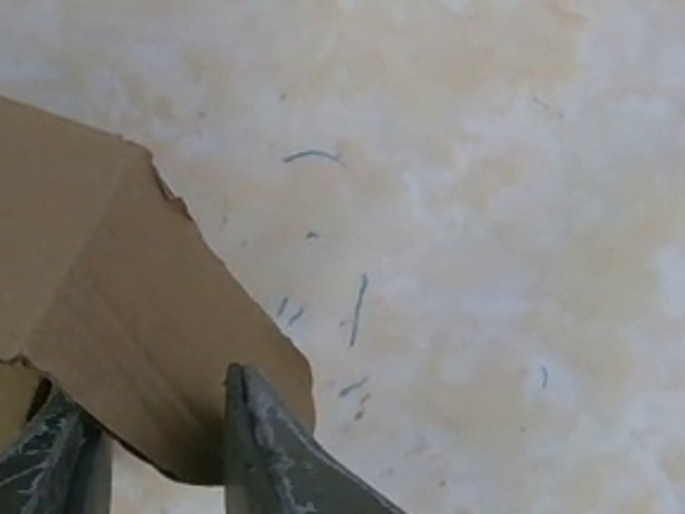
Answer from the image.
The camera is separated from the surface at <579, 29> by 382 mm.
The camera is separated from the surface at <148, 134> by 348 mm.
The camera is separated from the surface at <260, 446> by 113 mm.
